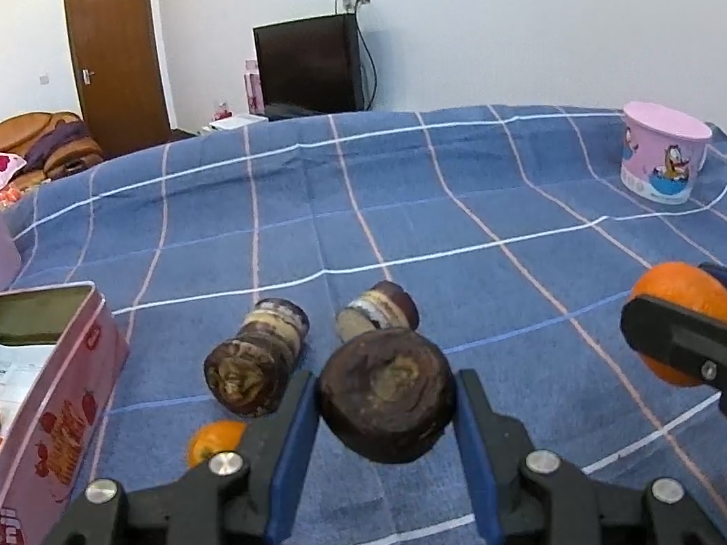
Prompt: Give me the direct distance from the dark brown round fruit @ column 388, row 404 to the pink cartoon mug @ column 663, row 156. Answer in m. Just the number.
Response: 0.393

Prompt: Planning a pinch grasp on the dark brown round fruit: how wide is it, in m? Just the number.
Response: 0.036

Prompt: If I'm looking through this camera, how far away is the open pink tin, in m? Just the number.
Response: 0.141

